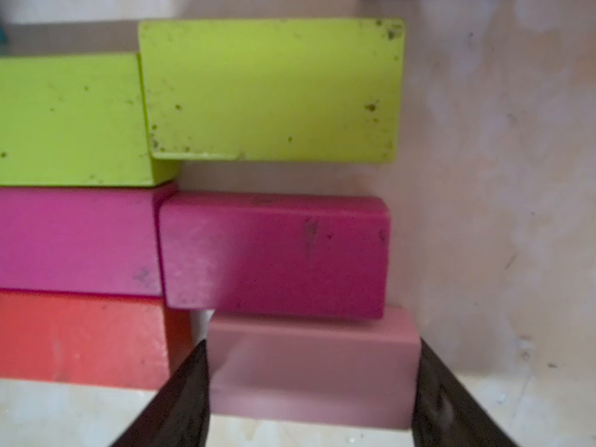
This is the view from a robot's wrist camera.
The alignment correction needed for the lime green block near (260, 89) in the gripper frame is 0.010 m left and 0.077 m up.
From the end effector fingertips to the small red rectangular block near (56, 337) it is 0.075 m.
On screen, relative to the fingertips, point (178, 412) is lower.
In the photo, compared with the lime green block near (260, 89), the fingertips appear lower.
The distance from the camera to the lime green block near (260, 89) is 0.069 m.
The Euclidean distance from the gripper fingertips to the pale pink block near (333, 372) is 0.018 m.
